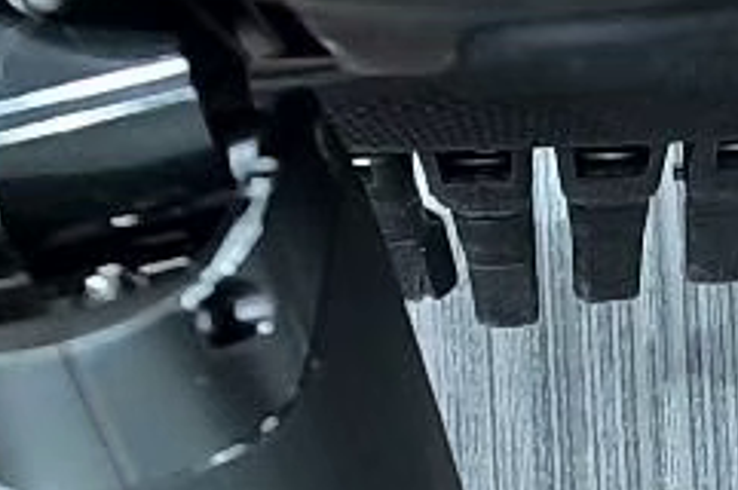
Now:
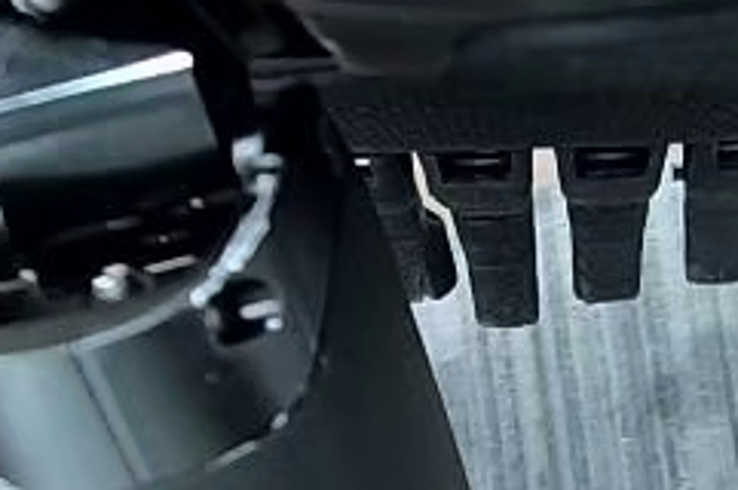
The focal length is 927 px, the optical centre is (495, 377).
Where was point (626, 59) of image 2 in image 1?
on the gripper
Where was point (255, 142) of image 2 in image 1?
on the gripper
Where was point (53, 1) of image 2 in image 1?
on the gripper
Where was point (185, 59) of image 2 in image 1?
on the gripper
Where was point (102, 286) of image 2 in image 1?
on the gripper
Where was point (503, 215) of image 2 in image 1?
on the gripper
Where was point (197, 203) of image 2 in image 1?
on the gripper
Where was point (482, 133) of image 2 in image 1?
on the gripper
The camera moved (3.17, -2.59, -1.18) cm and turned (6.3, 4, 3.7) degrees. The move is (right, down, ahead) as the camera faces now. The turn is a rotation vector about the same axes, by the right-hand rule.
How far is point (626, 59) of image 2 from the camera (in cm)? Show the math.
In image 1: it moves with the camera, so can't triangulate
Estimated depth ~ 6.0 cm
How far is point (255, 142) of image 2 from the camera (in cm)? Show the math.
In image 1: it moves with the camera, so can't triangulate
Estimated depth ~ 6.2 cm
